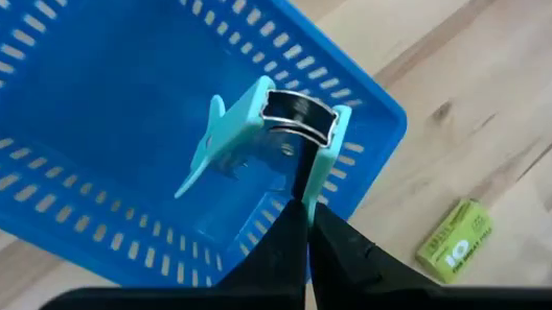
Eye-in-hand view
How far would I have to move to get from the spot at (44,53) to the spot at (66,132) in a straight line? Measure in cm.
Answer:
About 3.9 cm, straight-line.
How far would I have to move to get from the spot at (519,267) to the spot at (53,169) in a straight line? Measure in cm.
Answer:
About 34.7 cm, straight-line.
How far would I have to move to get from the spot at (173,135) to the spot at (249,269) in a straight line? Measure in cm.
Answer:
About 14.0 cm, straight-line.
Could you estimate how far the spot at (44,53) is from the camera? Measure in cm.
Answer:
It's roughly 16.4 cm from the lens.
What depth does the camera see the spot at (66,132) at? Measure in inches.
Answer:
The spot at (66,132) sits about 6.7 in away.
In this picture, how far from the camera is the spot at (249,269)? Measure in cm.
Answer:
About 6.4 cm from the camera.
